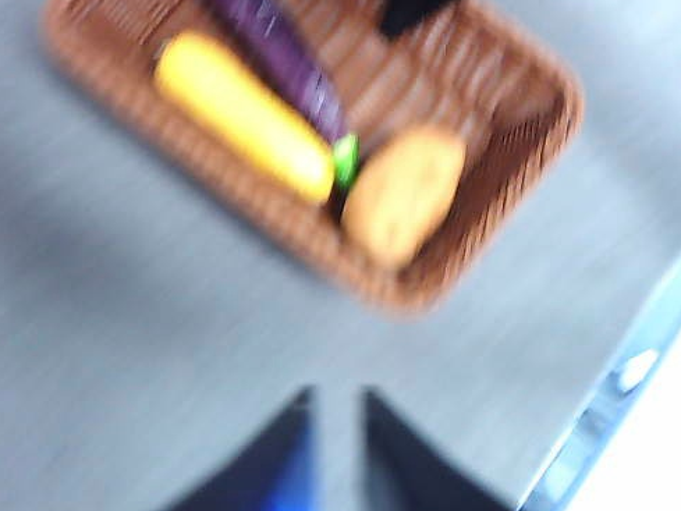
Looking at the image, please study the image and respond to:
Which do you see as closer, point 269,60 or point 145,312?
point 145,312

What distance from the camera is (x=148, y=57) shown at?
0.496 m

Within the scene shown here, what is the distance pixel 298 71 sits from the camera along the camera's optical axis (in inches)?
18.56

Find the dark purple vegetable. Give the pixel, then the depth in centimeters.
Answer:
(279,56), 47.5 centimeters

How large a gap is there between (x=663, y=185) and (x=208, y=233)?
1.337 feet

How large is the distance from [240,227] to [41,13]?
9.61 inches

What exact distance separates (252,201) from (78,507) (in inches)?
8.77

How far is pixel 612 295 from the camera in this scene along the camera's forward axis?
1.721 ft

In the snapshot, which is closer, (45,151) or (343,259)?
(343,259)

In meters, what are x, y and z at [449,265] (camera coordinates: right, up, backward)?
(0.073, -0.007, -0.427)

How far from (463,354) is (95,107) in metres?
0.342

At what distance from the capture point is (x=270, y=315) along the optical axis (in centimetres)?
45.9

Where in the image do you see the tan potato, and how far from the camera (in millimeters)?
(403, 197), 455 millimeters

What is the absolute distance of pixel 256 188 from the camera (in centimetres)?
43.4

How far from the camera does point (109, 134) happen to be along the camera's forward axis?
0.491m

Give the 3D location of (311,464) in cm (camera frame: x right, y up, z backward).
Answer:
(-0.4, -3.1, -9.3)

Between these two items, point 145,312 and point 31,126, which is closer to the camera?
point 145,312

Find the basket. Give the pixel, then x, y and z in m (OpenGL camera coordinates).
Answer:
[89,56], at (-0.174, 0.138, -0.446)

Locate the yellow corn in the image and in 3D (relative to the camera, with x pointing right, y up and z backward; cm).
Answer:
[237,112], at (-7.3, 10.2, -45.4)

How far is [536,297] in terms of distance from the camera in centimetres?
51.0

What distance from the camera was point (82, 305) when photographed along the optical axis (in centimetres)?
43.6
